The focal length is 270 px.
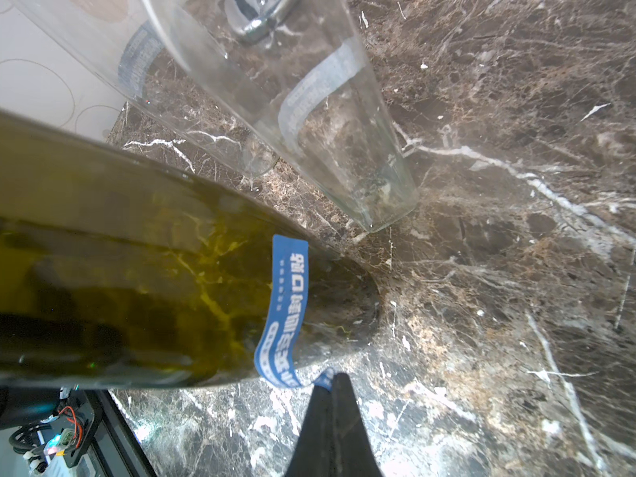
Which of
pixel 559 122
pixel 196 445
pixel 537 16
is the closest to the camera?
pixel 559 122

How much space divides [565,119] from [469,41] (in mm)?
107

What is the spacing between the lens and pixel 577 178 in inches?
6.80

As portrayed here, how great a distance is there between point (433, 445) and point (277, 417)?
0.425ft

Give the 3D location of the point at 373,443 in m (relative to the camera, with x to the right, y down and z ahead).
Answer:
(0.042, 0.142, 0.197)

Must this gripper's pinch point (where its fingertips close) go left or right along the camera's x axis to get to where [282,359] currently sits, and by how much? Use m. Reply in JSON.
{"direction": "left", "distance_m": 0.019}

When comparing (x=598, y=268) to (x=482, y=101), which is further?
(x=482, y=101)

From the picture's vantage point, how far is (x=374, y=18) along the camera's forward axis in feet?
0.956

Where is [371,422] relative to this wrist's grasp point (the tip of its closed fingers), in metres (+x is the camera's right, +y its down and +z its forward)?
(0.035, 0.080, 0.105)

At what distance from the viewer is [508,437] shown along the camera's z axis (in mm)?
161

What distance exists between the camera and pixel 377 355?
0.210 m

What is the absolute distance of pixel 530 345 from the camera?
0.165 meters

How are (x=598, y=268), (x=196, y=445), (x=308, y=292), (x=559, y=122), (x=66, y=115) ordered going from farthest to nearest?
(x=66, y=115) → (x=196, y=445) → (x=559, y=122) → (x=598, y=268) → (x=308, y=292)

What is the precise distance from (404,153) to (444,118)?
4.2 centimetres

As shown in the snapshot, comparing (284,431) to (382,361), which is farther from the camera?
(284,431)

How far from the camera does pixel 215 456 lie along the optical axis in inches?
10.26

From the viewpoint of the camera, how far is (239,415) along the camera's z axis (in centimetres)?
25.8

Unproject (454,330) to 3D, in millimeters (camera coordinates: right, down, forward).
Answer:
(99, 62, 188)

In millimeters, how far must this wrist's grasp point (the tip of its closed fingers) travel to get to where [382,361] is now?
127

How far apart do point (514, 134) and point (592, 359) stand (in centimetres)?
15.0

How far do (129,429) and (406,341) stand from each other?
34.9 cm

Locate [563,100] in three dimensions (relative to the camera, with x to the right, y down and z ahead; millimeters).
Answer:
(181, -95, 187)

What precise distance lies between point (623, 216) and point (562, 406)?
116 millimetres

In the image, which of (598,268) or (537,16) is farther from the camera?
(537,16)

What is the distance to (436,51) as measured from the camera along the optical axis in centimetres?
24.5

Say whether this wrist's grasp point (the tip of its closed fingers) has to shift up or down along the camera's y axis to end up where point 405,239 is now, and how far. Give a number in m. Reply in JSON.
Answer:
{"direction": "up", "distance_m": 0.049}

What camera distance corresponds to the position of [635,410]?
138mm
